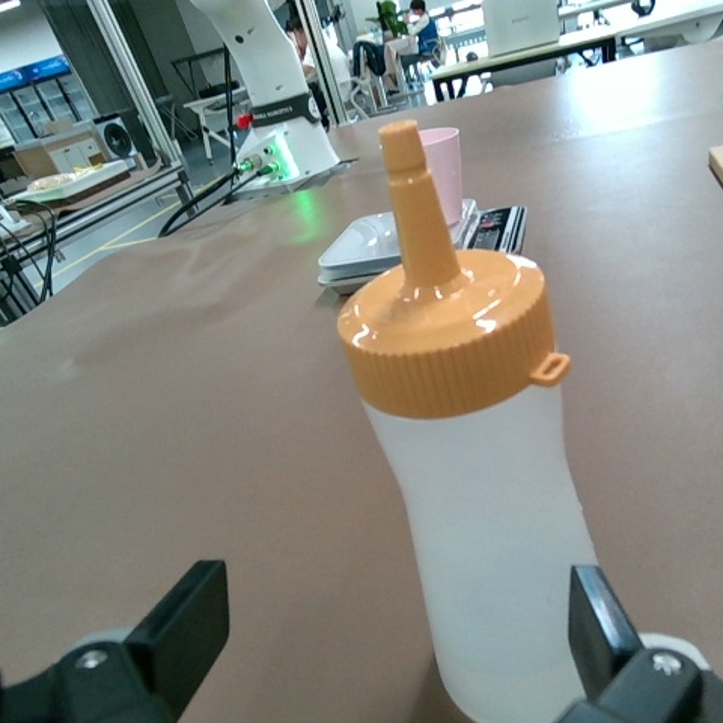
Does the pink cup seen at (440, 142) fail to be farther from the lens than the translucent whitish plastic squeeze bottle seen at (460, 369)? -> No
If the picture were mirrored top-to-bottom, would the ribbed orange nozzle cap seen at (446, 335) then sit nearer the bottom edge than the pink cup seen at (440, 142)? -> No
